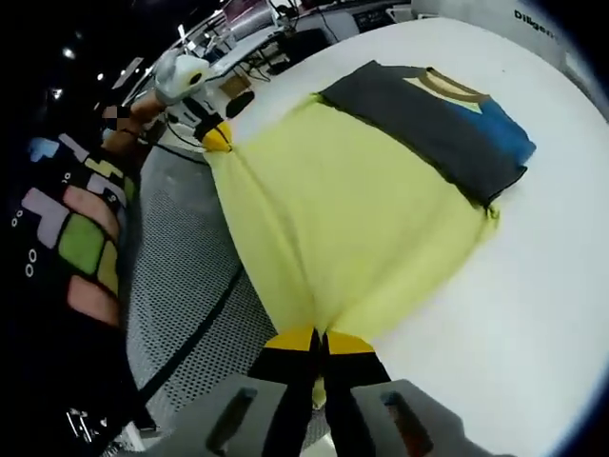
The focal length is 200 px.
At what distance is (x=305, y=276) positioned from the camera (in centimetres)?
15.8

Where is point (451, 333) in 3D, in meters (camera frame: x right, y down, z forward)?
(0.116, 0.082, 0.130)

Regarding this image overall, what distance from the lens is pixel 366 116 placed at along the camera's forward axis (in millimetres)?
235

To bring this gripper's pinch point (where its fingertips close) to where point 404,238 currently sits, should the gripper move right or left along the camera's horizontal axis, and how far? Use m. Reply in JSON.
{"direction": "right", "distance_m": 0.064}

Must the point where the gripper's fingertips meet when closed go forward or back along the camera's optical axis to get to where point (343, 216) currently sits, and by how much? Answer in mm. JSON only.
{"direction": "forward", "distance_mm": 60}

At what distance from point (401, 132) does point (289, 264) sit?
0.658 ft

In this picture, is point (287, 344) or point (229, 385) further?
point (287, 344)

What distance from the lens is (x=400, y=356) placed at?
0.143 m

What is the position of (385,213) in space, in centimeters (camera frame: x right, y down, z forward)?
(6.4, -2.2, 17.6)

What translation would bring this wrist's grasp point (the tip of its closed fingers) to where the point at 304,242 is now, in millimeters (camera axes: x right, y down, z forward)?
(-22, -52, 52)

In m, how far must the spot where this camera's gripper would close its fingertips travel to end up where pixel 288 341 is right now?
0.046

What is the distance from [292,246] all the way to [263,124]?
0.991 ft

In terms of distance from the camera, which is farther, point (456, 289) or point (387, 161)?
point (387, 161)

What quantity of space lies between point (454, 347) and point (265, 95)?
0.593 meters

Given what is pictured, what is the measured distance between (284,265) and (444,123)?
0.254 metres

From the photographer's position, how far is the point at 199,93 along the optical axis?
0.694ft

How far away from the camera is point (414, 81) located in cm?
22.6

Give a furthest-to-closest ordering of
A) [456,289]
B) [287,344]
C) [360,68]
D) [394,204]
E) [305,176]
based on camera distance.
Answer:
[360,68] → [305,176] → [394,204] → [456,289] → [287,344]

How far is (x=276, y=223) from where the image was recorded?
0.196 metres

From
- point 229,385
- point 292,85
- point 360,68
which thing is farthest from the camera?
point 292,85

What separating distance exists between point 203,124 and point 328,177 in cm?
21.5

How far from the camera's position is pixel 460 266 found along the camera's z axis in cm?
13.8

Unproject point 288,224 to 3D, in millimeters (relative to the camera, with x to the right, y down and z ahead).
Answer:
(-27, -13, 193)

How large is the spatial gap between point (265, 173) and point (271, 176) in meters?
0.013

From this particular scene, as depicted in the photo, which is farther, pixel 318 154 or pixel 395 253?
pixel 318 154

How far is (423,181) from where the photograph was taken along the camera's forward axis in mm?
176

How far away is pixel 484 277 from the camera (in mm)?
131
